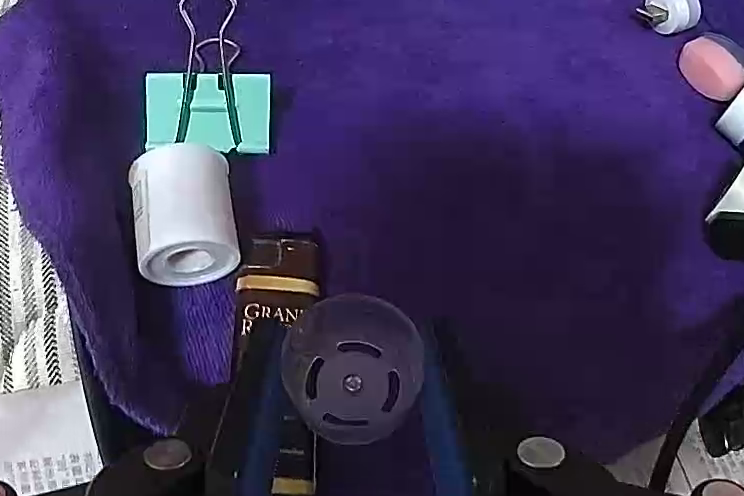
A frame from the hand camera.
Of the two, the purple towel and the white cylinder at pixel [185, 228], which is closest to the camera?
white cylinder

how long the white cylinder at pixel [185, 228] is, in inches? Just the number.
1.6

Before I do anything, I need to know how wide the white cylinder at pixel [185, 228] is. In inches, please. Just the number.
1.1

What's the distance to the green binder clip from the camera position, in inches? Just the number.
7.7

